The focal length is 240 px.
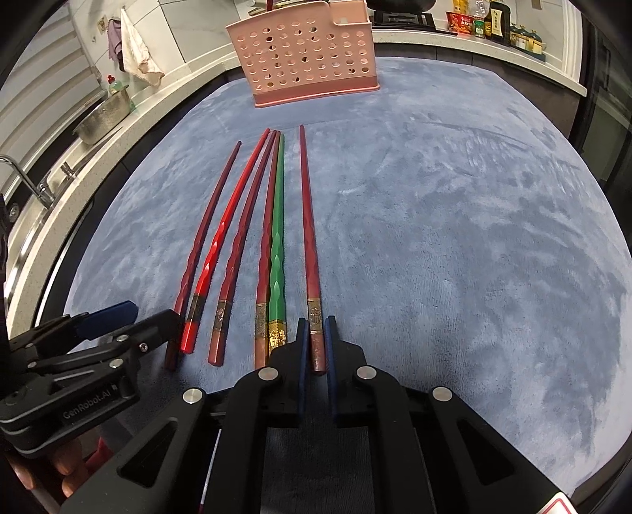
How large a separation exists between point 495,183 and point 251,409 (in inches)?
8.37

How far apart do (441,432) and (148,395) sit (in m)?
0.174

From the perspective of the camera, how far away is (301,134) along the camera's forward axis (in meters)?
0.228

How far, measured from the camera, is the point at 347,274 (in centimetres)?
13.9

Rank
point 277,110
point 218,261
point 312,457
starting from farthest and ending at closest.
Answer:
point 277,110
point 218,261
point 312,457

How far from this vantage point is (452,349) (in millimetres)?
104

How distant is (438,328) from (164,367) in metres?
0.170

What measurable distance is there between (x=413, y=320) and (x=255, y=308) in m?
0.089

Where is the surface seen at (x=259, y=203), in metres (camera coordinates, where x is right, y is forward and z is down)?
(-0.046, 0.185, -0.049)

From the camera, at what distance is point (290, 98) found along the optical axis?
287mm

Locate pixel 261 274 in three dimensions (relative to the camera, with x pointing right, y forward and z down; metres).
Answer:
(-0.034, 0.147, 0.005)

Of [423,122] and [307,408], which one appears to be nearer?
[307,408]

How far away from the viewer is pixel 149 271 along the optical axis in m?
0.179

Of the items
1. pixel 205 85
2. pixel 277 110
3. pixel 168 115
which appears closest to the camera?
pixel 277 110

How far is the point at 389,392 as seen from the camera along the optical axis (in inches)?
2.55

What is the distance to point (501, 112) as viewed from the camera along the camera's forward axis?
20.6cm

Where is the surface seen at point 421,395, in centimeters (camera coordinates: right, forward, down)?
(3.4, 6.7, 4.3)

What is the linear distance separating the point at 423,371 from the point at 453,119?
0.833 feet

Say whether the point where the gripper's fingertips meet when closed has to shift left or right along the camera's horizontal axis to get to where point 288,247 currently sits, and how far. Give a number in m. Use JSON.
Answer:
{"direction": "left", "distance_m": 0.020}

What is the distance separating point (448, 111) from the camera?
21.4 centimetres

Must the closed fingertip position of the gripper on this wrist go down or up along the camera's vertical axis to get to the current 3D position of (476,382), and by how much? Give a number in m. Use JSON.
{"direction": "down", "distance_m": 0.021}

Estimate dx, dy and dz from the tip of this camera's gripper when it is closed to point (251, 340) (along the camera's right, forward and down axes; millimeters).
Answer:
(-39, 1, 6)

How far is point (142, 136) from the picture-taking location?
1.224 feet

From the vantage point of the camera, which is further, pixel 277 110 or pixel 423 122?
pixel 277 110

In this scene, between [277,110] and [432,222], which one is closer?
[432,222]

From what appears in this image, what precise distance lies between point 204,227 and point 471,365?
0.206 metres

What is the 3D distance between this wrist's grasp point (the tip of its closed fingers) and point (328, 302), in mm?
17
